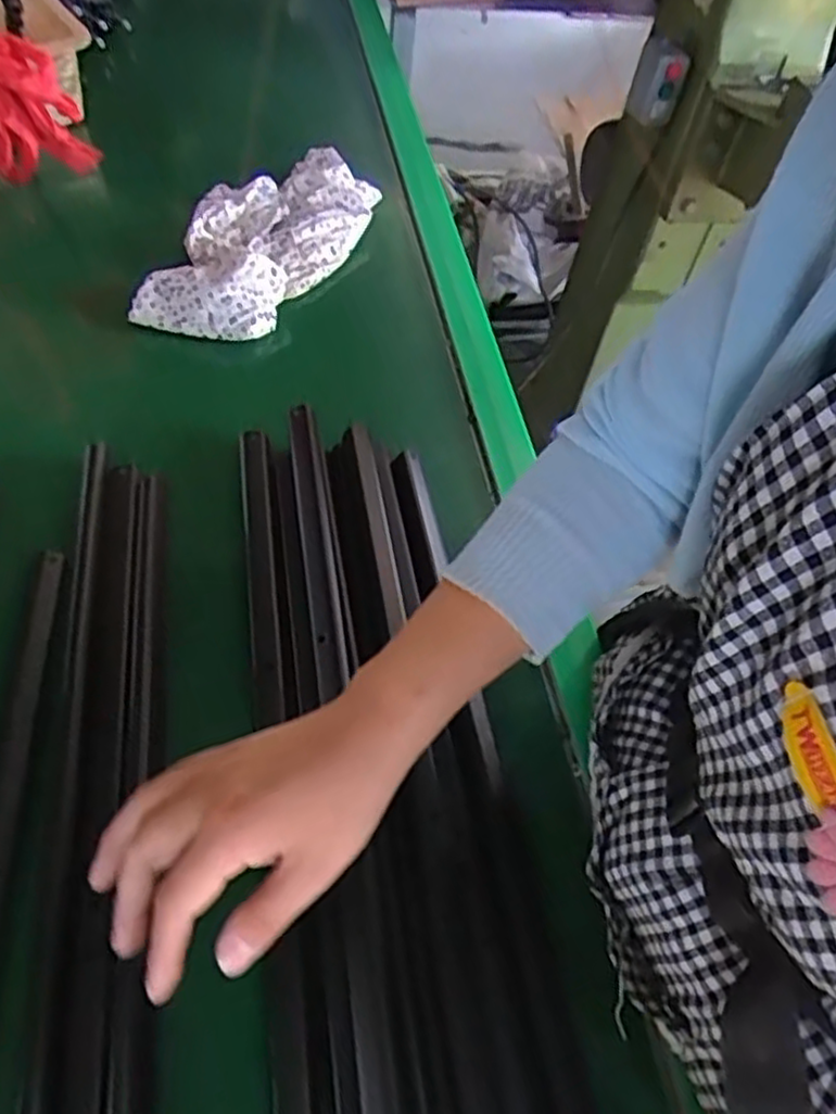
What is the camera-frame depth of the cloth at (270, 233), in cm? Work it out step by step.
Edges: (153, 329), (335, 148)
Physical size across the view ≈ 24.9 cm
Size in pixels = √((335 - 153)² + (329 - 148)²) = 257 px
Focal length ≈ 760 px
Depth = focal length · physical size / size in pixels = 760 · 24.9 / 257 = 73.6 cm
